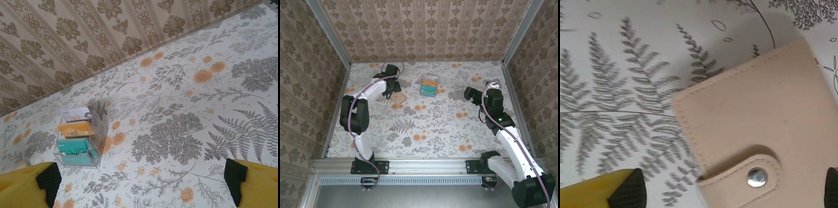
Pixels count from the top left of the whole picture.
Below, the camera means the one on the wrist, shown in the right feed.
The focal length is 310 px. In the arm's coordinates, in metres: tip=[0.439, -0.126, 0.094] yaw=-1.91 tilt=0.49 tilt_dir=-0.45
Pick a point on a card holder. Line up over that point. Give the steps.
Card holder: pixel (773, 125)
Where the gripper would land: (727, 144)
Offset right in the image ~ 0.023 m
Offset up in the image ~ 0.009 m
Image right, in the arm's axes = (cos(yaw), sin(yaw)) = (cos(-1.91), sin(-1.91)) = (-0.333, -0.943)
Image up, in the arm's axes = (-sin(yaw), cos(yaw)) = (0.943, -0.333)
Move = offset right * image right + offset up * image up = 0.023 * (-0.333, -0.943) + 0.009 * (0.943, -0.333) = (0.001, -0.025) m
Goal = tip + move = (0.439, -0.126) + (0.001, -0.025) = (0.440, -0.151) m
Length of the move = sqrt(0.001**2 + (-0.025)**2) = 0.025 m
Already lined up (within 0.02 m)? 0.025 >= 0.02, so no
